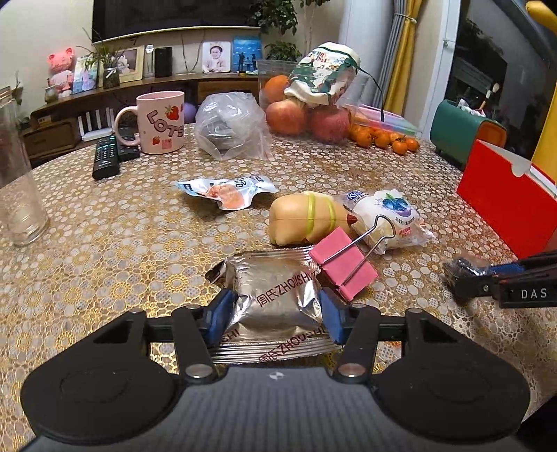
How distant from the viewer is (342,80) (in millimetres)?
425

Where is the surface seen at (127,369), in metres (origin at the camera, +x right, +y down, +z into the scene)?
(-0.038, 0.036, 0.053)

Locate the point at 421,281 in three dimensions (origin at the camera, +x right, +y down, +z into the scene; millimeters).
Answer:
(140, 48, 219)

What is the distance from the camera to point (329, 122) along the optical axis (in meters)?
0.446

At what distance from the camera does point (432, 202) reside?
0.348 meters

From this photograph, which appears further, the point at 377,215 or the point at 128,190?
the point at 128,190

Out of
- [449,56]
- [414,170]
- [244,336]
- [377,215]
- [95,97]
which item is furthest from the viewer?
[95,97]

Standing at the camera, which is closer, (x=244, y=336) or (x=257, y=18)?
(x=244, y=336)

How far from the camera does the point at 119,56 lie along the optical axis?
1.215 meters

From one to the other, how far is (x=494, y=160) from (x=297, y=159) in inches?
13.10

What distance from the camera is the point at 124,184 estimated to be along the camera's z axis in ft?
1.011

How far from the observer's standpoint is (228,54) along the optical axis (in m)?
1.474

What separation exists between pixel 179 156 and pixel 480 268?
0.419m

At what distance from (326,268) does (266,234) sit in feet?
0.269

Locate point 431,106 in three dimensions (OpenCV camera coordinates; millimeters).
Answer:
(1018, -818, 1346)

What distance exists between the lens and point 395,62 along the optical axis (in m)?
1.236

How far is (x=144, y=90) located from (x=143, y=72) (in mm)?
178

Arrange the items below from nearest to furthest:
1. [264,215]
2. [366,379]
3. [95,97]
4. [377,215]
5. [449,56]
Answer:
[366,379] → [377,215] → [264,215] → [449,56] → [95,97]

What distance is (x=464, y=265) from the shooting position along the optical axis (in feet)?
0.631

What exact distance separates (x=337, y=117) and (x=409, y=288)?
0.353 metres

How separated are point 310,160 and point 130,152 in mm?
295

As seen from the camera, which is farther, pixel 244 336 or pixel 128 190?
pixel 128 190

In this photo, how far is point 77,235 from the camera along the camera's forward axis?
22.4cm
